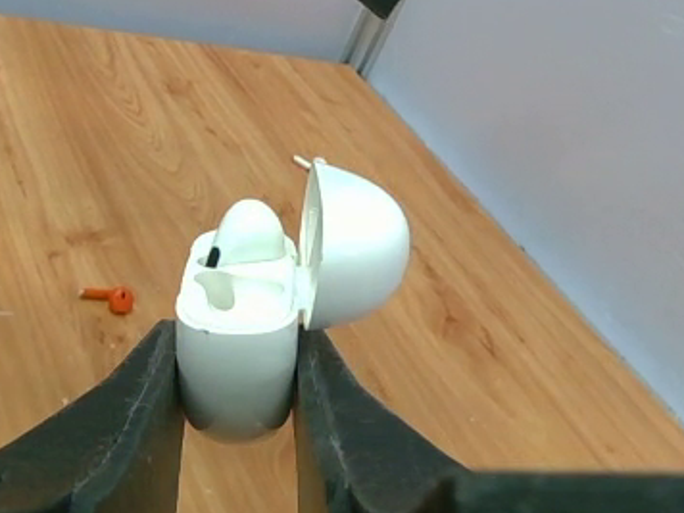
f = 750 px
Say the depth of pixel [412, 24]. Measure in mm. 892 mm
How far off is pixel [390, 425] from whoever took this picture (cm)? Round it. 10 cm
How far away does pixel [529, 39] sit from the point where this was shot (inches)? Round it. 30 in
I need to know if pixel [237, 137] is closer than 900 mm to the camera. Yes
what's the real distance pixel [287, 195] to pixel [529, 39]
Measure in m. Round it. 0.31 m
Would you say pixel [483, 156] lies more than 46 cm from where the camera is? Yes
